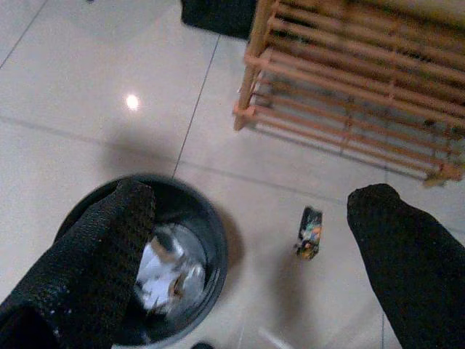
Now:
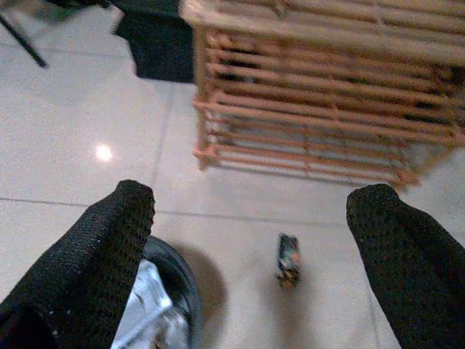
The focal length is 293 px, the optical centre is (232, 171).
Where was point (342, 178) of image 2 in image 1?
[378, 160]
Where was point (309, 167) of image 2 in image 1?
[346, 144]
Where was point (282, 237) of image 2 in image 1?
[308, 209]
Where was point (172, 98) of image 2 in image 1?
[215, 50]
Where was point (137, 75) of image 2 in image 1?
[183, 21]
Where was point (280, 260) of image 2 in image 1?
[301, 231]
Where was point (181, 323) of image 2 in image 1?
[199, 271]
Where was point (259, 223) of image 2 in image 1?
[285, 191]
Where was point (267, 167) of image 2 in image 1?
[302, 137]
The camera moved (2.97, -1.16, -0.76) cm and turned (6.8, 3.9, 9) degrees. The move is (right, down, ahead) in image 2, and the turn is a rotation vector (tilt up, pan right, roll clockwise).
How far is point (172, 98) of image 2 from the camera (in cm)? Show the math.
Same point in image 1: (215, 50)
Lens distortion: small
Without the rotation = (215, 50) rotated by (-6.8, -3.9, -9) degrees = (180, 94)
Disparity in x = 180 − 172 = 8 px, too small to triangulate
Depth ≈ 90.0 cm
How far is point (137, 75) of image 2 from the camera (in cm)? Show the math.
Same point in image 1: (183, 21)
Lens distortion: small
Without the rotation = (183, 21) rotated by (-6.8, -3.9, -9) degrees = (146, 71)
Disparity in x = 146 − 137 = 9 px, too small to triangulate
Depth ≈ 92.5 cm
